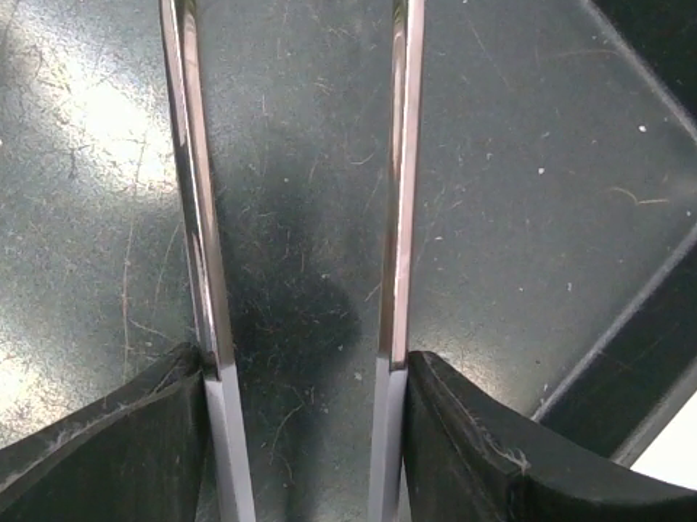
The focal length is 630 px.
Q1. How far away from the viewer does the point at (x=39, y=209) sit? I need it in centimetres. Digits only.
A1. 16.0

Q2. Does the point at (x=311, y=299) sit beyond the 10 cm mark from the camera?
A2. yes

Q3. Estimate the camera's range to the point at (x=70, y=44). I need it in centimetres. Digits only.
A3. 16.1

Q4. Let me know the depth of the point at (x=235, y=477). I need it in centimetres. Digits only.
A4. 14.8

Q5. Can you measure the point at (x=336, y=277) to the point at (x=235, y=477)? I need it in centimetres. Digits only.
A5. 5.9

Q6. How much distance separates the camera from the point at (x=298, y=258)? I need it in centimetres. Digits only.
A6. 17.2

